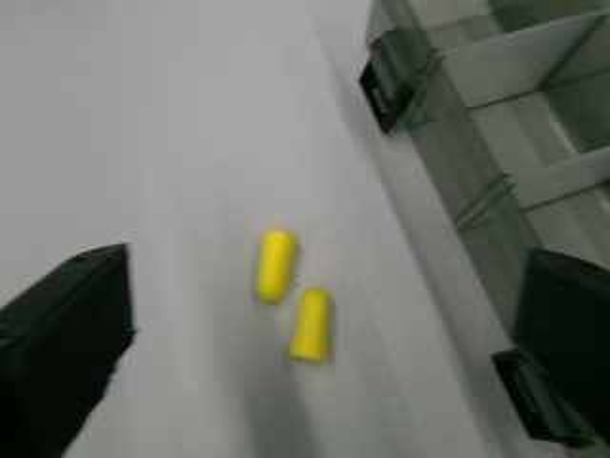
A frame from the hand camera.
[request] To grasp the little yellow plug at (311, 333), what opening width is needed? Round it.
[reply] 1 cm
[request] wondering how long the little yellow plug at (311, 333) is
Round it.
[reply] 2 cm
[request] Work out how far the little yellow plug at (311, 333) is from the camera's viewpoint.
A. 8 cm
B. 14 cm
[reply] B
